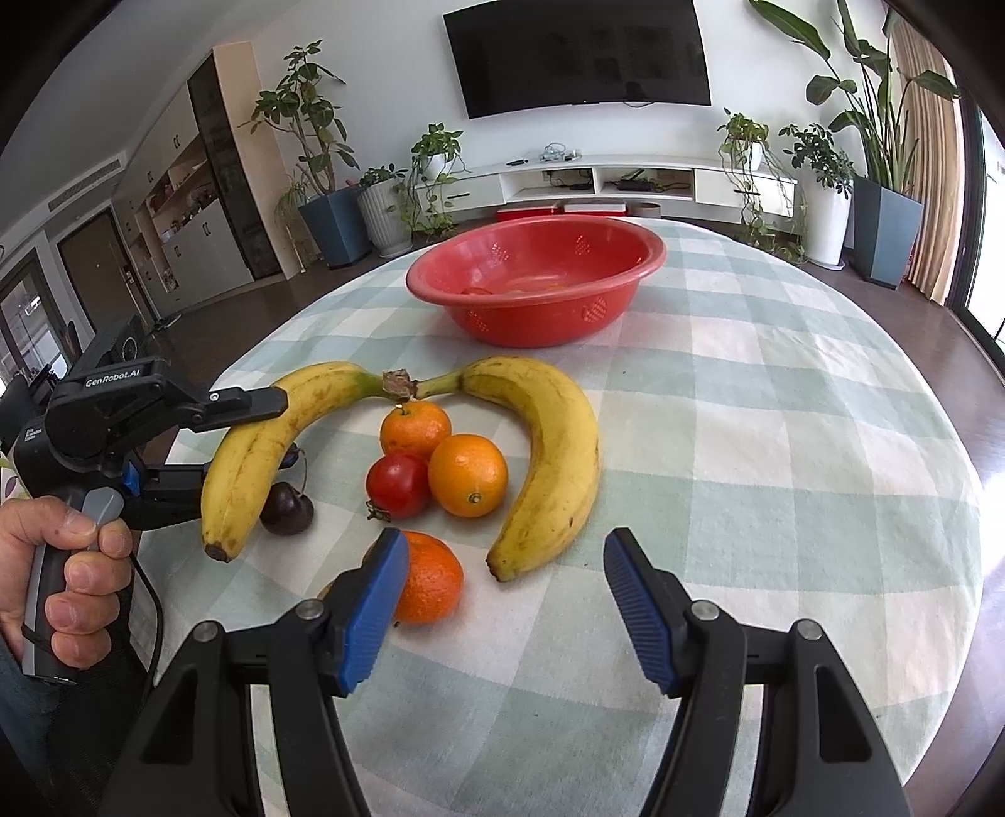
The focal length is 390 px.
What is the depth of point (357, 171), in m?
2.027
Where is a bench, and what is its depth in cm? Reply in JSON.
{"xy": [786, 453], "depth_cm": 15.7}
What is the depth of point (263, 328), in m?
1.934
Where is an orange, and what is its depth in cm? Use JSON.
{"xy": [468, 475], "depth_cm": 15.5}
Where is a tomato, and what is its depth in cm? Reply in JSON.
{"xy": [399, 484], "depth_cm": 16.2}
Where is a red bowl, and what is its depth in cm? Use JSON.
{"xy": [534, 296], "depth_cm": 19.9}
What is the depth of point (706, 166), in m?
1.266
